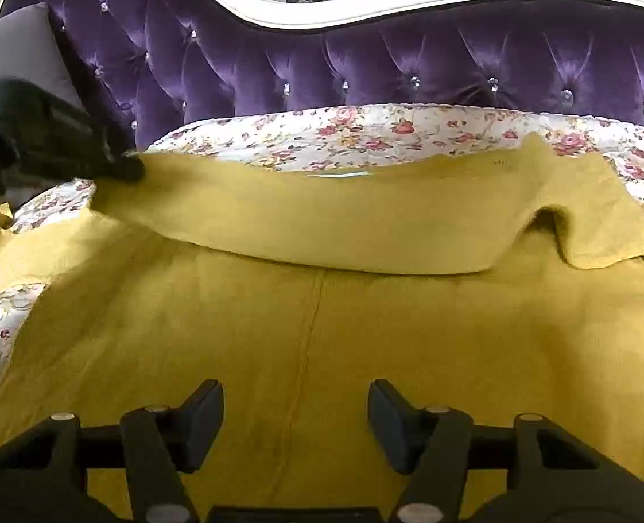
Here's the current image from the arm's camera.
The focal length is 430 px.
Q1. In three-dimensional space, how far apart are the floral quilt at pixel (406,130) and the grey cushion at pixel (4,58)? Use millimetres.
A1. That's roughly 590mm.

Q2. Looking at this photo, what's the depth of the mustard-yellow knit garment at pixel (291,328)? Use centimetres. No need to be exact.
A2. The camera is 20cm from the mustard-yellow knit garment at pixel (291,328).

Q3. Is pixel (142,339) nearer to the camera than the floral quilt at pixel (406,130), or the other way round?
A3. The nearer one is pixel (142,339).

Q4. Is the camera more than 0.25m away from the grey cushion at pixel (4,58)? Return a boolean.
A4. True

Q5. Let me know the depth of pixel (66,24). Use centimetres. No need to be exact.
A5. About 57cm.

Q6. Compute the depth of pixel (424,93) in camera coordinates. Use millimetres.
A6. Roughly 463mm from the viewpoint.

